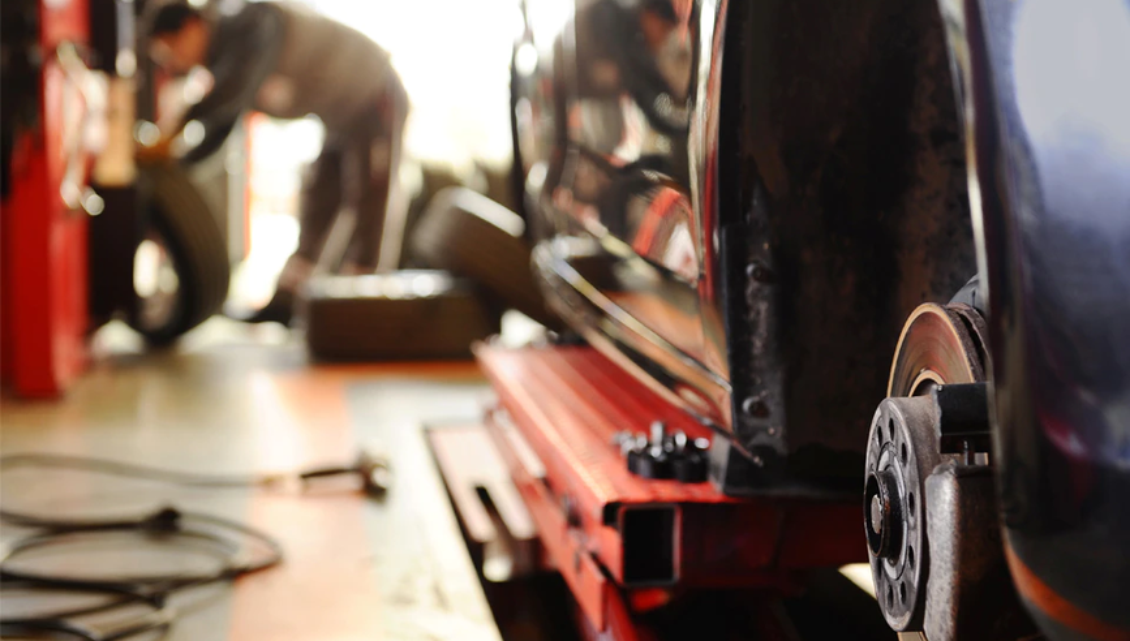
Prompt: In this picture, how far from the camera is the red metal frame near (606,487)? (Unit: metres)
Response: 2.47 m

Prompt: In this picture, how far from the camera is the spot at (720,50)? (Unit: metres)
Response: 2.34 m

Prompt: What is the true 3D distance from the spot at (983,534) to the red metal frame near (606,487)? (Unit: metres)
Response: 0.64 m

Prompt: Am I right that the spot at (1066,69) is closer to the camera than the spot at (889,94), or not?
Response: yes

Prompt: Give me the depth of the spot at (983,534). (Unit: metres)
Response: 2.02 m

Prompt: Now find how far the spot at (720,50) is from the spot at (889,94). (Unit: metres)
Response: 0.26 m

